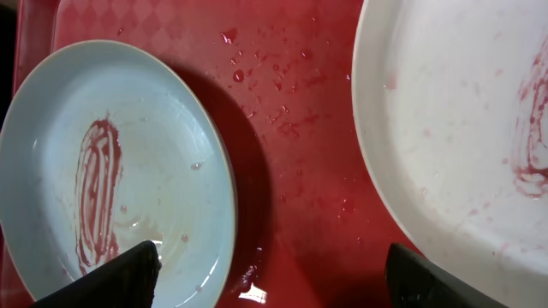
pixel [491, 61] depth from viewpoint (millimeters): 103
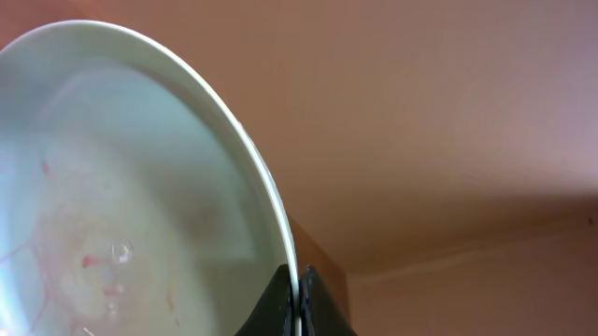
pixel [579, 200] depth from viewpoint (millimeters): 675
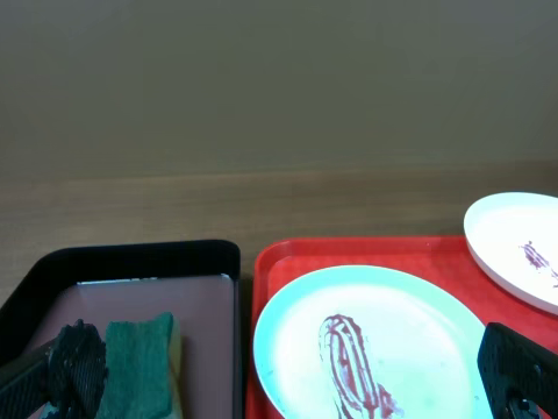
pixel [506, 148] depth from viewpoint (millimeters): 635
